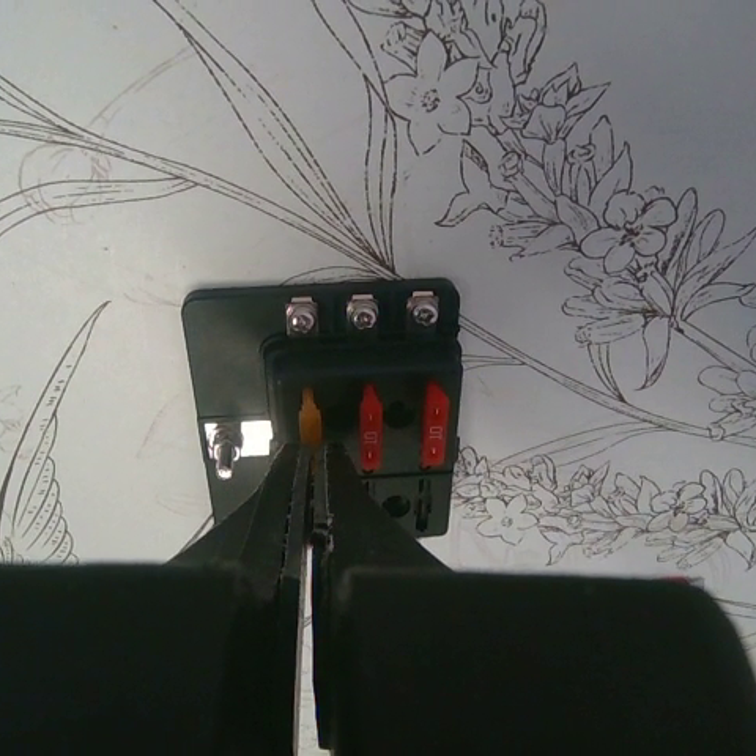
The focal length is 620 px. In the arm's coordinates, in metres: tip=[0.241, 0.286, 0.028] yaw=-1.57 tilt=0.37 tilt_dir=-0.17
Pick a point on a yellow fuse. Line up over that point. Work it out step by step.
Yellow fuse: at (311, 429)
Where the gripper would land: (293, 429)
Offset right in the image ≈ 0.004 m
Offset up in the image ≈ 0.003 m
Image right, in the arm's axes = (cos(yaw), sin(yaw)) = (cos(-1.57), sin(-1.57)) = (0.001, -1.000)
Image up, in the arm's axes = (-sin(yaw), cos(yaw)) = (1.000, 0.001)
Move = offset right · image right + offset up · image up = 0.004 · (0.001, -1.000) + 0.003 · (1.000, 0.001) = (0.003, -0.004) m
New position = tip + move = (0.241, 0.286) + (0.003, -0.004) = (0.244, 0.282) m
Length of the move = √(0.003² + (-0.004)²) = 0.005 m
Lined up already (within 0.02 m)? 0.005 < 0.02, so yes
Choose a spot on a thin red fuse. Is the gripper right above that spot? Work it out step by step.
Thin red fuse: at (437, 402)
Where the gripper would land: (293, 429)
Offset right in the image ≈ 0.036 m
Offset up in the image ≈ 0.008 m
Image right, in the arm's axes = (cos(yaw), sin(yaw)) = (cos(-1.57), sin(-1.57)) = (0.001, -1.000)
Image up, in the arm's axes = (-sin(yaw), cos(yaw)) = (1.000, 0.001)
Move = offset right · image right + offset up · image up = 0.036 · (0.001, -1.000) + 0.008 · (1.000, 0.001) = (0.008, -0.036) m
New position = tip + move = (0.241, 0.286) + (0.008, -0.036) = (0.249, 0.250) m
Length of the move = √(0.008² + (-0.036)²) = 0.037 m
Lined up (within 0.02 m)? 0.037 ≥ 0.02, so no
